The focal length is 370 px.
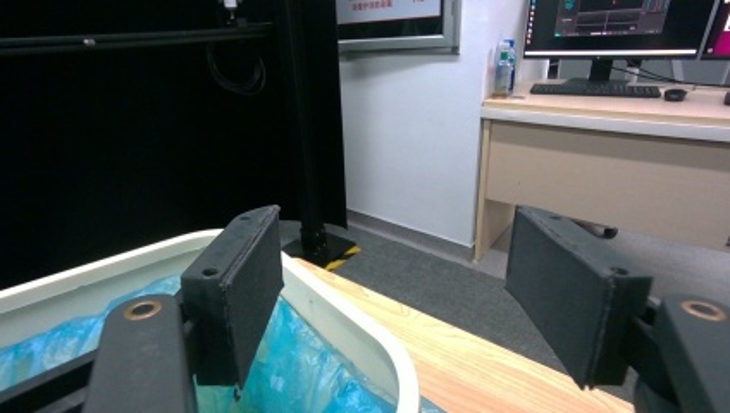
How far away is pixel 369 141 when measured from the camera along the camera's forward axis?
1.85 meters

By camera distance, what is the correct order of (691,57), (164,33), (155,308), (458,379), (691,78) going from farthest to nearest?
(691,78), (691,57), (164,33), (458,379), (155,308)

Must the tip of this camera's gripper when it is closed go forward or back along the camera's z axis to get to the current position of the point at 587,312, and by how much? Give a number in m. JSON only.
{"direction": "back", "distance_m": 0.039}

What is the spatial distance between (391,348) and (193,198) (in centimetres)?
156.4

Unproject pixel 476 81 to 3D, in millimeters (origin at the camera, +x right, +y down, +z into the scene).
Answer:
(427, -476, 1411)

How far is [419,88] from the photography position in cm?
156.7

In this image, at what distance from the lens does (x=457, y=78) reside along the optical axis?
144.8cm

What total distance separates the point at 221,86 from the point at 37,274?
2.923 feet

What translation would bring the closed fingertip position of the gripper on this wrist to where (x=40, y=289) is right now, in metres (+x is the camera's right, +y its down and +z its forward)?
(-0.160, 0.031, 0.061)

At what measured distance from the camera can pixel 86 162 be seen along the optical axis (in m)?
1.20

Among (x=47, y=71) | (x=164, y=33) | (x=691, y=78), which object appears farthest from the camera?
(x=691, y=78)

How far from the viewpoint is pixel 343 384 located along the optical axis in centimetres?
14.8

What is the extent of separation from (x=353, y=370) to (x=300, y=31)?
157.0 centimetres

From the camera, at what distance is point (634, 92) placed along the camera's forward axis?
1.35 meters

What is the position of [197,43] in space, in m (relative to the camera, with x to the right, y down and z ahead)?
(-0.609, -0.599, 1.359)

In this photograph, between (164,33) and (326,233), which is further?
(326,233)

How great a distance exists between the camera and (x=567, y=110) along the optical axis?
127.5 centimetres

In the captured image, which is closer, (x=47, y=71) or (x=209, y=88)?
(x=47, y=71)

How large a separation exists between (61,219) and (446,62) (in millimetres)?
1450

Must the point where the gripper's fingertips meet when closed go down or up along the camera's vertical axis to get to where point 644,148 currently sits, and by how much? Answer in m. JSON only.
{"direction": "up", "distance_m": 0.193}

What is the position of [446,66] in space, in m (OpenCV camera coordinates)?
(0.326, -0.551, 1.456)

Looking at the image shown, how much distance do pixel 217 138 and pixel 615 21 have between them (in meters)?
1.61

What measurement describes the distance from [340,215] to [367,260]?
0.26 meters

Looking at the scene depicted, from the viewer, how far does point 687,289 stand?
146.1 cm

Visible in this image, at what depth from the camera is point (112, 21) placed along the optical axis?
1139 millimetres

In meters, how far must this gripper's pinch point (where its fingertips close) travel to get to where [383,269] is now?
1.64

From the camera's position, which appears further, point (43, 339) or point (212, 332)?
point (43, 339)
